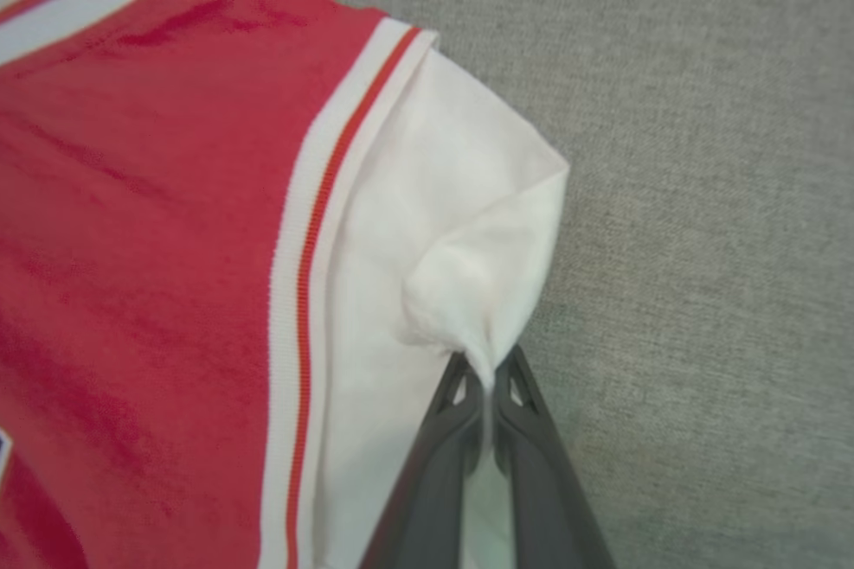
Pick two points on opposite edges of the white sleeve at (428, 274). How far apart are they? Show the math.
True span ≈ 12.0 cm
Edges: (315, 512), (509, 108)
Apparent span = sqrt((509 - 315)^2 + (512 - 108)^2) = 448 px
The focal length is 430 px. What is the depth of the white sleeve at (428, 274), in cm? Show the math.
Distance from the camera = focal length * true span / apparent span = 430 * 12.0 / 448 = 11.5 cm
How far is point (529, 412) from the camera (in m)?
0.079
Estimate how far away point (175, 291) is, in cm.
12.1
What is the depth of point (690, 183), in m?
0.111
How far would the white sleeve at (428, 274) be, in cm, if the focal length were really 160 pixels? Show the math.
Distance from the camera = focal length * true span / apparent span = 160 * 12.0 / 448 = 4.3 cm
